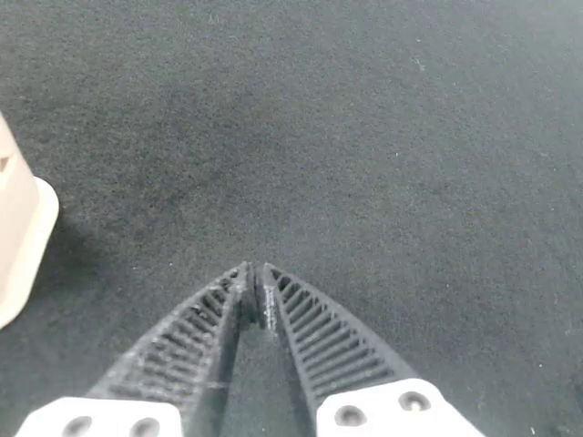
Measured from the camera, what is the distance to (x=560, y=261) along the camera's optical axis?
0.217 meters

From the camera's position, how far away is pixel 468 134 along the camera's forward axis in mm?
244

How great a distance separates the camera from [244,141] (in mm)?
206

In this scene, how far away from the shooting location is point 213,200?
0.188 metres

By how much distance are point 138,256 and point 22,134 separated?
7.7 centimetres

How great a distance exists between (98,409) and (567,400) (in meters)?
0.198

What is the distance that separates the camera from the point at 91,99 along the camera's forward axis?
197 mm

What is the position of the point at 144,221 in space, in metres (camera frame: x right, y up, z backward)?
(-0.060, -0.004, -0.177)

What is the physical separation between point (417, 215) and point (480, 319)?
0.056 metres

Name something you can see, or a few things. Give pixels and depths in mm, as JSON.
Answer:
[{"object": "basket", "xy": [18, 247], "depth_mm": 151}]

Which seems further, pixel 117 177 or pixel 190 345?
pixel 117 177

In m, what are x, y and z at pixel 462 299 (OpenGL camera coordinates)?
(0.082, -0.041, -0.194)

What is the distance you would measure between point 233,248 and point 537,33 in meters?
0.289

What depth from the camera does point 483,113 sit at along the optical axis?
0.255m

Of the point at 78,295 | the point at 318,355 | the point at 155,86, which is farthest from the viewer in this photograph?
the point at 155,86

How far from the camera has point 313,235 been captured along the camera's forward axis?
0.629 feet

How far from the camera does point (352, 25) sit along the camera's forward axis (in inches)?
10.40

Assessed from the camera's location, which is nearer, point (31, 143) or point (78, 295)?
point (78, 295)
